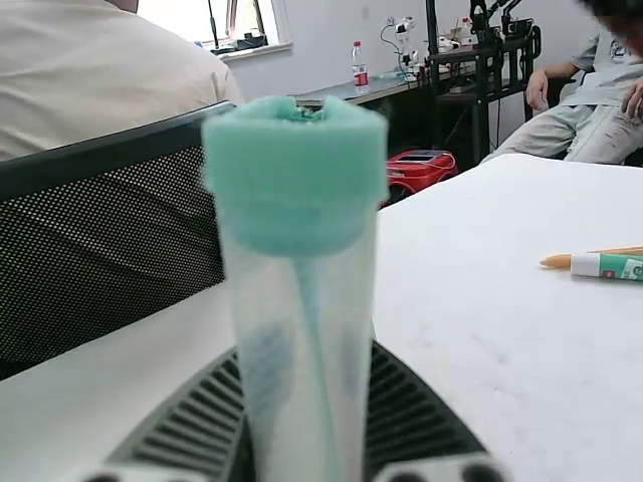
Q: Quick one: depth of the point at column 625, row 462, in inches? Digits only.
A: 8.7
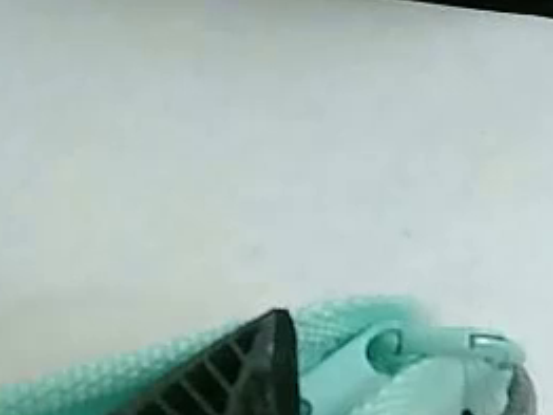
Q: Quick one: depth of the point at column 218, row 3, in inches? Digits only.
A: 15.3
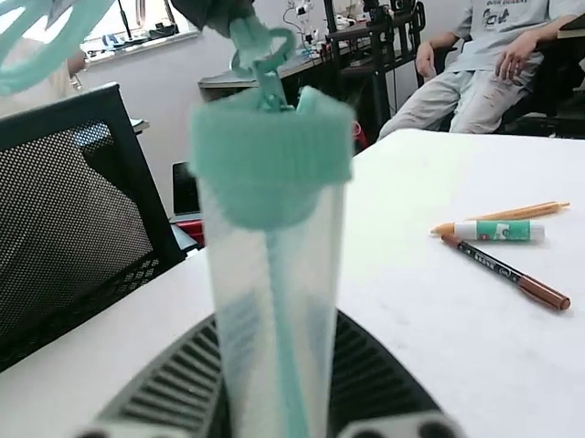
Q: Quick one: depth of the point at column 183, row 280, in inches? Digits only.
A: 20.3
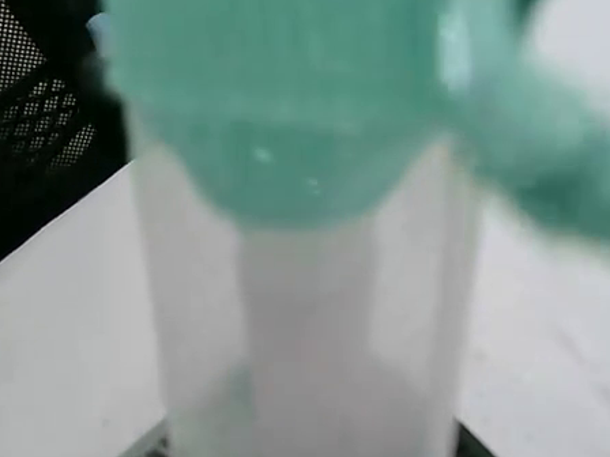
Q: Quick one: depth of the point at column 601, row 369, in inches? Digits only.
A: 8.4
